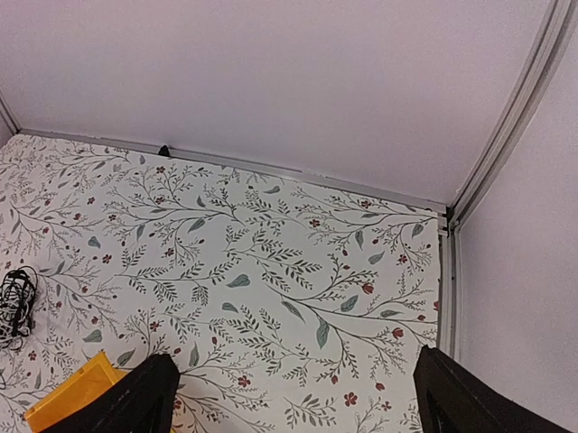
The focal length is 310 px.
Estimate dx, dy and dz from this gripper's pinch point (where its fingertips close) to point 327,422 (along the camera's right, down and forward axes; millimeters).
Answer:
(41, 187, 203)

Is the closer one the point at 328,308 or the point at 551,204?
the point at 551,204

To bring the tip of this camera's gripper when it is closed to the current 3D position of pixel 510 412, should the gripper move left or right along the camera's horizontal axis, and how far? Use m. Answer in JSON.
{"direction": "right", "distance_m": 0.051}

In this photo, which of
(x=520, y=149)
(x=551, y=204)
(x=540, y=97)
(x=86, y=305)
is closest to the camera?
(x=551, y=204)

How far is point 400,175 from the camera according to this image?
19.31 inches

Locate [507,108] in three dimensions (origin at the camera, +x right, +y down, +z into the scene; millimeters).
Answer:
(297, -145, 333)

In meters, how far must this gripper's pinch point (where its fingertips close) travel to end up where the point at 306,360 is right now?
0.279

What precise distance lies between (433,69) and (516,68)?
0.115 metres

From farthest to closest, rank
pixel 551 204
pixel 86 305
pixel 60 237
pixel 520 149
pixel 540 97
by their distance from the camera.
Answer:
pixel 60 237 > pixel 86 305 > pixel 520 149 > pixel 540 97 > pixel 551 204

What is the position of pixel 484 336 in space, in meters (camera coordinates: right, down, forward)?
(0.250, 0.158, 0.321)

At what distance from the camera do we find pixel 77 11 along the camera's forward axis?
0.360 metres

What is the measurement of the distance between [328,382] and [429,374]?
0.923 ft

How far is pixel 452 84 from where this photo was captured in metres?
0.341

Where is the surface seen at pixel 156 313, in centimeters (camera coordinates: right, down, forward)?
(-17.9, 13.3, 37.1)

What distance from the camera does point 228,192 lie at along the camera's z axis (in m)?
0.497

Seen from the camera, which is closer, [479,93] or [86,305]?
[479,93]

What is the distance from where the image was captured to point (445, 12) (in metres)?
0.272

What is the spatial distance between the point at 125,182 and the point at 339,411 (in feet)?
1.658

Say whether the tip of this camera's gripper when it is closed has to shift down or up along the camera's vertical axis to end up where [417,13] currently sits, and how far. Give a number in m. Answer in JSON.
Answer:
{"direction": "up", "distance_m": 0.288}

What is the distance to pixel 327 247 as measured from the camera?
0.439 m

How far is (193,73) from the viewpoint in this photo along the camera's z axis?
43.3 centimetres

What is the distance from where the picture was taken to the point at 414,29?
11.90 inches

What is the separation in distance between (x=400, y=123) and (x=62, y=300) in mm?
573

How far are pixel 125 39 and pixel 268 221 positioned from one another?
38.6cm

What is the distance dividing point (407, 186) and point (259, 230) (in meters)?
0.263

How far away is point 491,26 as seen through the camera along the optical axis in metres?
0.263
